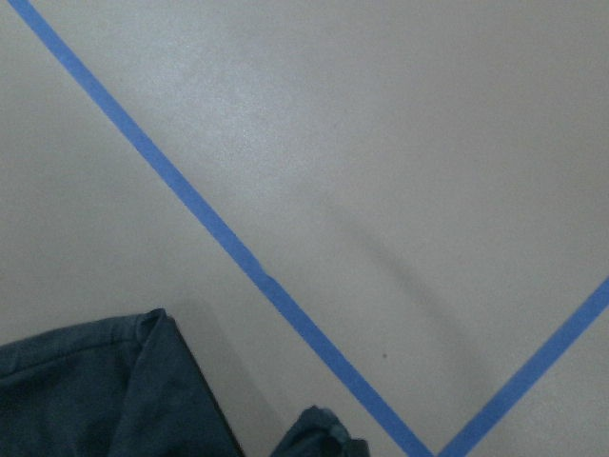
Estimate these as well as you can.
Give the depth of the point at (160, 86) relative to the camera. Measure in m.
The point at (160, 86) sits about 0.268 meters away.

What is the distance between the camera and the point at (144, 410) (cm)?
I'd estimate 21.3 centimeters.

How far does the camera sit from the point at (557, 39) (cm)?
Close to 26.1 centimeters.

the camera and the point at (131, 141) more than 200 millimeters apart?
Yes.

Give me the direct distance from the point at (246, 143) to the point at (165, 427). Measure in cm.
Approximately 15.7 centimeters.

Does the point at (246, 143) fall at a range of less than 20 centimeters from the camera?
No.

